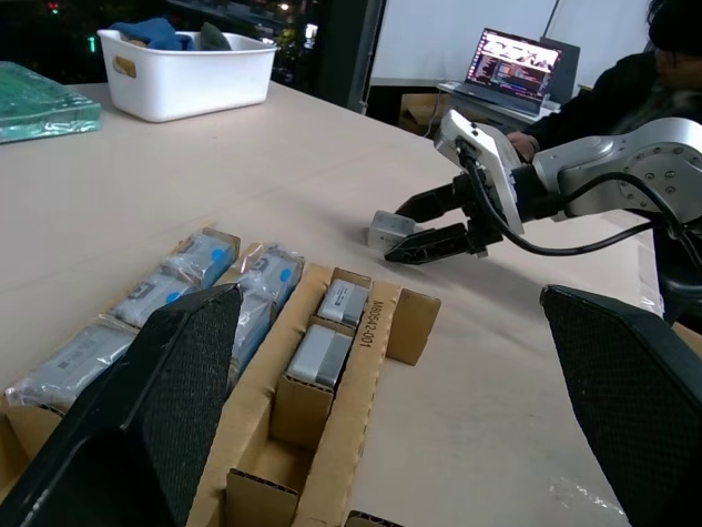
From the camera's point of view, how much farther is the point at (x=469, y=287) than the point at (x=261, y=277)?
Answer: 13.1 centimeters
From the camera's point of view, how much farther is the laptop at (x=519, y=63) than the point at (x=245, y=98)?
Answer: 77.8 centimeters
From the camera's point of view, how much farther is the point at (x=661, y=82) than the point at (x=291, y=455)?
Answer: 72.0 centimeters
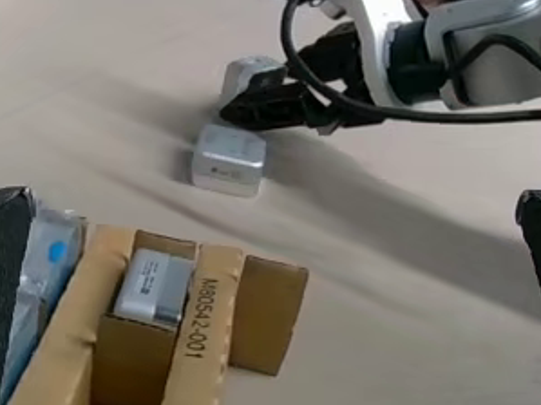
From the camera's point of view, how much farther is the point at (x=435, y=348) than the point at (x=165, y=241)?
Answer: 5.7 centimeters
From the camera's point of view, how much farther is the point at (x=265, y=373) than the point at (x=55, y=337)?
Answer: 6.8 centimeters
From the camera's point of view, how much farther is the point at (x=169, y=98) than the point at (x=38, y=190)?
Answer: 12.4 centimeters
